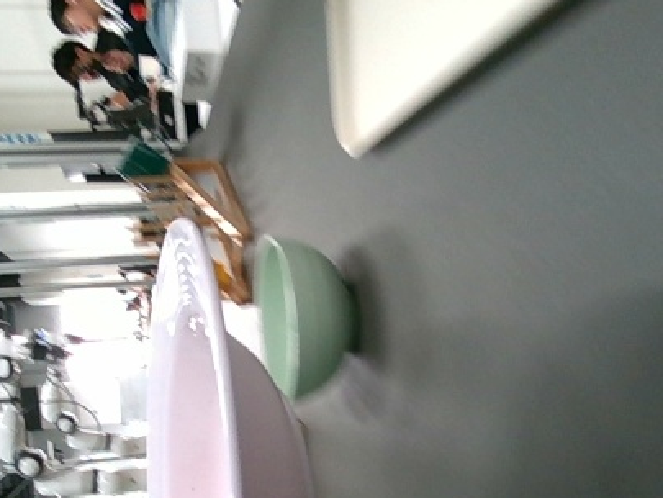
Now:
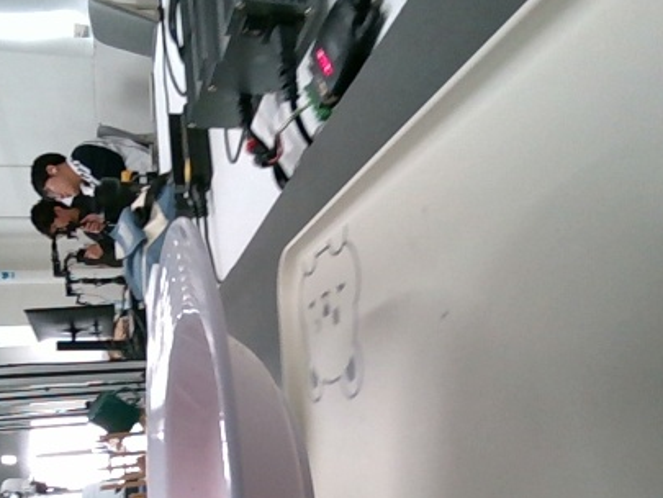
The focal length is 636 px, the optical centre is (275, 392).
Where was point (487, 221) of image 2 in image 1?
out of view
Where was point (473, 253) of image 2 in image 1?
out of view
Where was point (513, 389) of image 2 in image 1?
out of view
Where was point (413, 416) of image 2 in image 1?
out of view
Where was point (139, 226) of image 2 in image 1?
out of view
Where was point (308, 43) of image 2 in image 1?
out of view
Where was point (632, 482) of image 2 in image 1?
out of view
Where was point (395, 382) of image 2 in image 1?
out of view
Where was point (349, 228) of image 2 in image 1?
out of view
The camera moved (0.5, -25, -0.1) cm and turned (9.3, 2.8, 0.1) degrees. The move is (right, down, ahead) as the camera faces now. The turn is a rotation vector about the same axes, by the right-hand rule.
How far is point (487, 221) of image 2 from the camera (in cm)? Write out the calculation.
Same point in image 1: out of view, so can't triangulate
Depth by eye ~ 22.9 cm
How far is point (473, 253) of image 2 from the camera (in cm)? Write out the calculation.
Same point in image 1: out of view, so can't triangulate
Depth by eye ~ 23.8 cm
